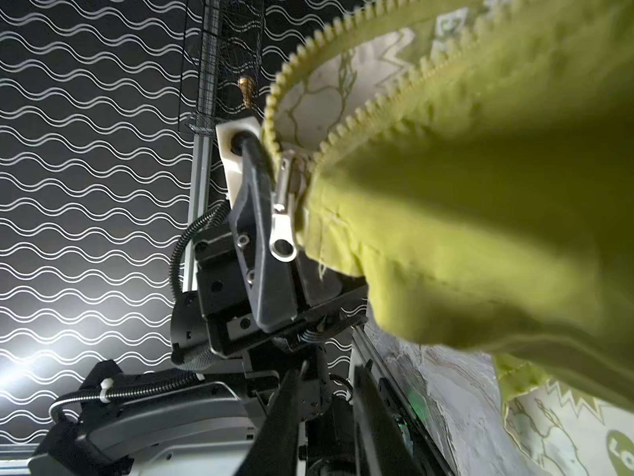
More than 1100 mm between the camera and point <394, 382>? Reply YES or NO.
NO.
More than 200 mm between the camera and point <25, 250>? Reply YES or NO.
YES.
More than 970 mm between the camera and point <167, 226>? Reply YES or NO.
NO.
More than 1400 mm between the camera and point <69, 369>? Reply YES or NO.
NO.
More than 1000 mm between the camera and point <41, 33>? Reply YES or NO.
NO.
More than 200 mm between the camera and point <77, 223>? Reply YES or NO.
YES.
